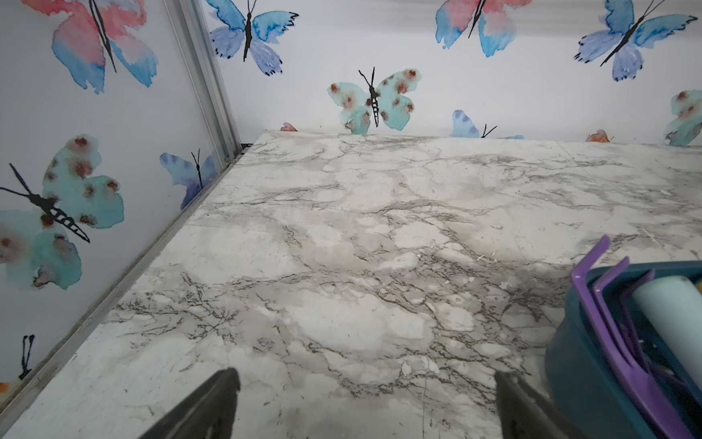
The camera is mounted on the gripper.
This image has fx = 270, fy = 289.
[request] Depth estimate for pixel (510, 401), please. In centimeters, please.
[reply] 7.8
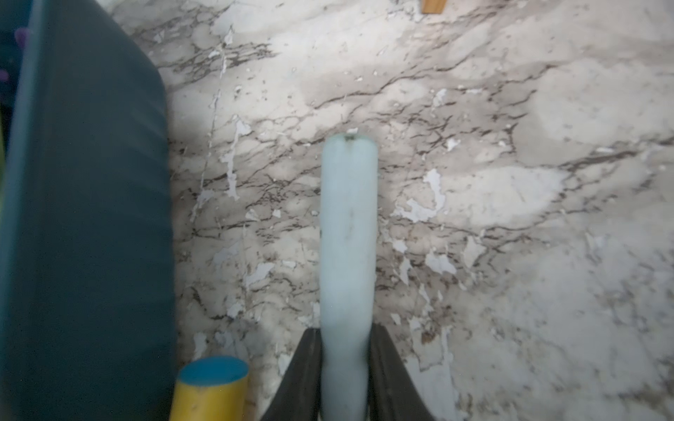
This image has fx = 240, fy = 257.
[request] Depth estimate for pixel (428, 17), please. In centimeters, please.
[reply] 13.5
